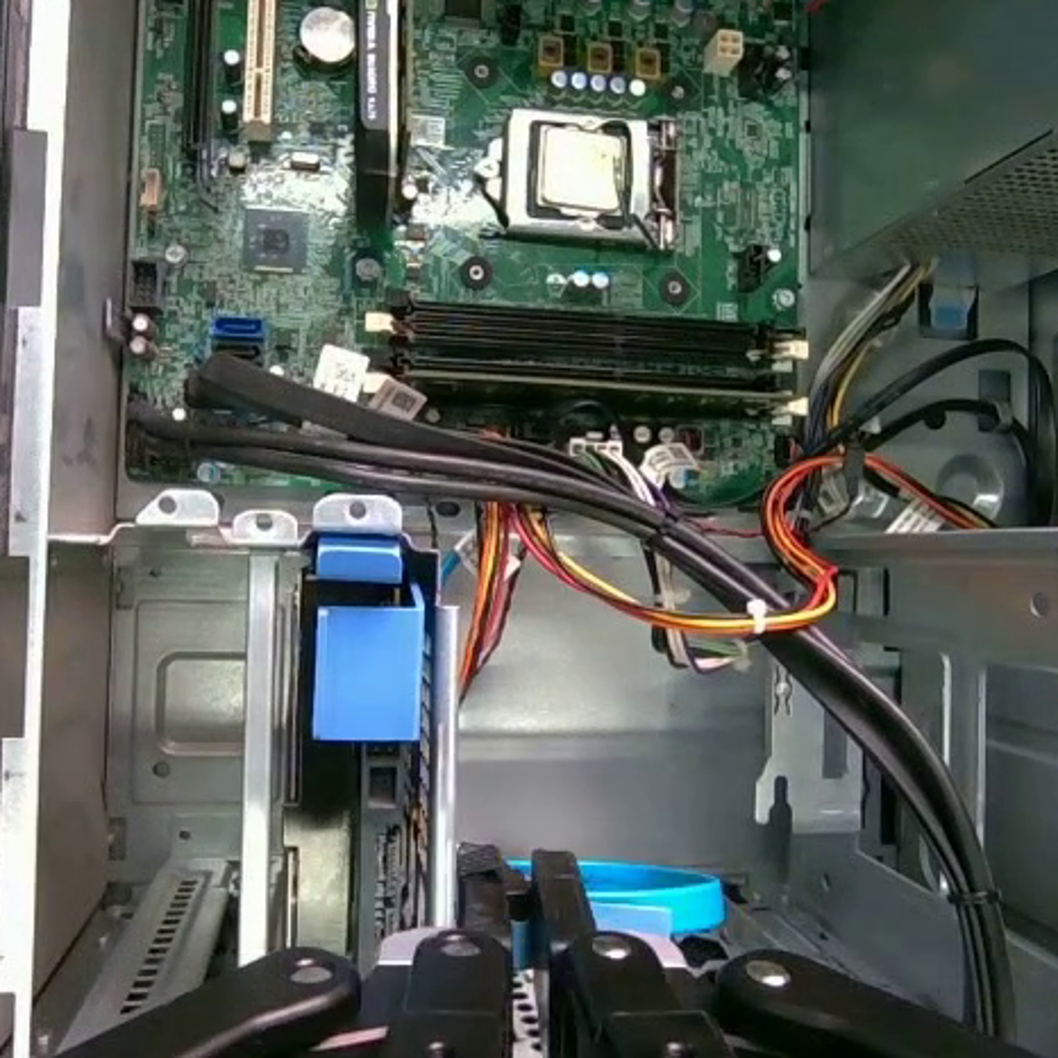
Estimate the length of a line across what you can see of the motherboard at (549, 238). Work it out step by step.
Physical size ≈ 24.5 cm
Edges: (130, 238), (798, 238)
Size in the image = 798 − 130 = 668 px
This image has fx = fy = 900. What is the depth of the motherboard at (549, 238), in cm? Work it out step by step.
Depth = focal length × physical size / size in the image = 900 × 24.5 / 668 = 33.0 cm
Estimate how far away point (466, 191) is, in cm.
32.4
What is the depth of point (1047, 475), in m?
0.35
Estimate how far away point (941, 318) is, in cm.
36.0
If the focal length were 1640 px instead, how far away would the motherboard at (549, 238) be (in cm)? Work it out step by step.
Depth = focal length × physical size / size in the image = 1640 × 24.5 / 668 = 60.1 cm
